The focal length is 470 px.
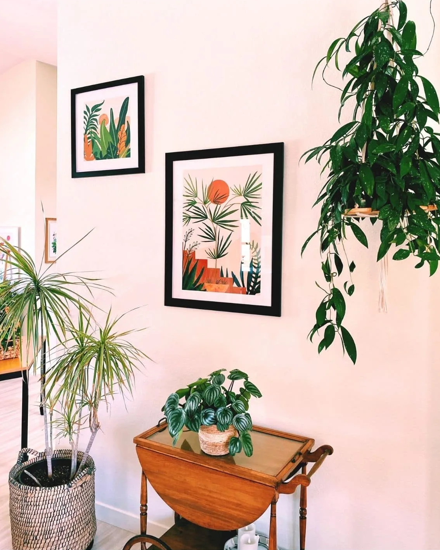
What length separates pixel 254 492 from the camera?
1522 mm

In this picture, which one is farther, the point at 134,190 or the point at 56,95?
the point at 56,95

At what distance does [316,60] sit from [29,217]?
12.4ft

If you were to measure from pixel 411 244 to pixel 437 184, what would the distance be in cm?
17

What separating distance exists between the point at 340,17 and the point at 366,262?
894mm

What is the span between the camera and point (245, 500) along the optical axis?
155 centimetres

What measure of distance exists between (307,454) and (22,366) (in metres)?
1.43

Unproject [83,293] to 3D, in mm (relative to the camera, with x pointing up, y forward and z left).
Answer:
(-92, 2397, 694)

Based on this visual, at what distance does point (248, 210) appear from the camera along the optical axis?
189cm

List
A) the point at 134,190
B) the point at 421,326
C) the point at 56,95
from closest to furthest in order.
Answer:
the point at 421,326, the point at 134,190, the point at 56,95

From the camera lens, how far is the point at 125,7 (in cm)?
219

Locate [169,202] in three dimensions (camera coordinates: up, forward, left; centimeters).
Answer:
(32, 208, 22)

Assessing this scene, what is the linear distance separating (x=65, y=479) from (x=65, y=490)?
0.15 m

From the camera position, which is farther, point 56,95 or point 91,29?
point 56,95

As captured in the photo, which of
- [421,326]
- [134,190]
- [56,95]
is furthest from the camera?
[56,95]

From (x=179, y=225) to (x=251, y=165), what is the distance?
42 centimetres

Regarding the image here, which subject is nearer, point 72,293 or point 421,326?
point 421,326

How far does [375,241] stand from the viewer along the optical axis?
166 cm

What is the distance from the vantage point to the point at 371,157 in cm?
122

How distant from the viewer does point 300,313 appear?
71.9 inches

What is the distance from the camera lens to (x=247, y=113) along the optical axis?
190 cm

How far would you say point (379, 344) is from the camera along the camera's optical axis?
1691mm

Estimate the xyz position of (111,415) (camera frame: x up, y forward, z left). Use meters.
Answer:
(-0.69, 2.32, 0.53)
